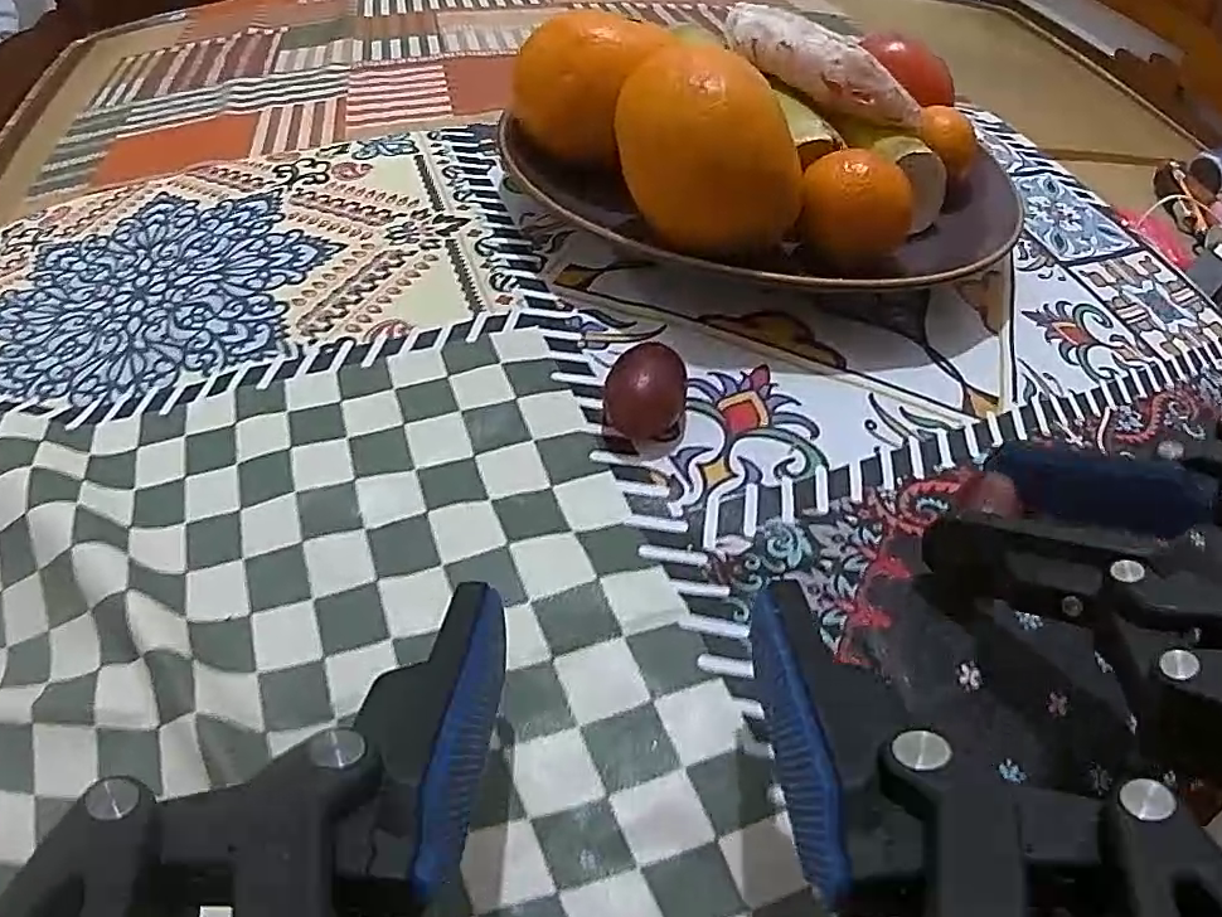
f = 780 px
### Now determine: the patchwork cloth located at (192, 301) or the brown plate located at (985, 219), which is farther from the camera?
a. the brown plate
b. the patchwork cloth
a

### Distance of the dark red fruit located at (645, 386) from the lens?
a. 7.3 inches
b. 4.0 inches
a

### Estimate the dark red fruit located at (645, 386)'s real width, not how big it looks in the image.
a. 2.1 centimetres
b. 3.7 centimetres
a

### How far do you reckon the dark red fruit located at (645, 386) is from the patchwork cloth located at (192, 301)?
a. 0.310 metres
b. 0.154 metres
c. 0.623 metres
b

